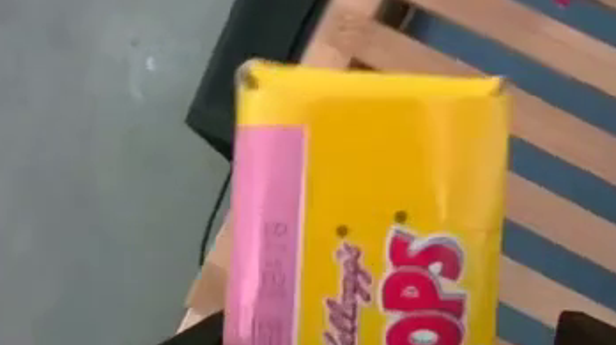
(1) What's the z-distance of the yellow box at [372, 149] from the camera?
Solution: About 8.7 centimetres.
(2) In the end effector frame, what up/down move lines me up with the yellow box?
Solution: 3.8 centimetres up.
(3) How far left/right must the TCP travel to sit in line with the yellow box?
Solution: 0.6 centimetres left.
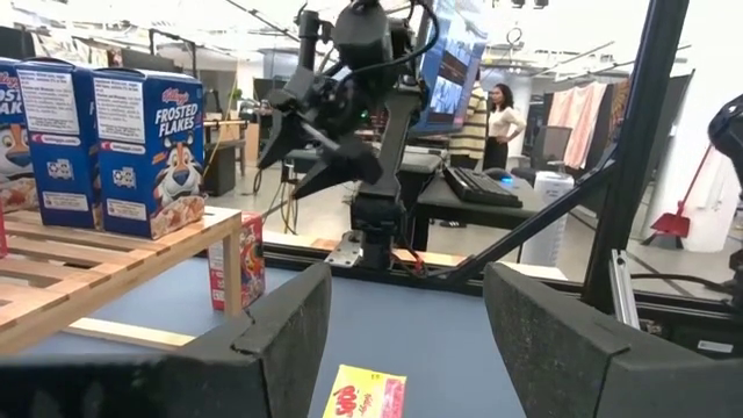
(4) What's the z-distance of the red box at [251, 233] from the camera?
Solution: About 51.9 centimetres.
(5) In the end effector frame, what up/down move lines me up with the blue box at [148, 100]?
Solution: 4.0 centimetres up.
(6) How far left/right must the TCP travel to sit in line with the blue box at [148, 100]?
Solution: 17.1 centimetres left.
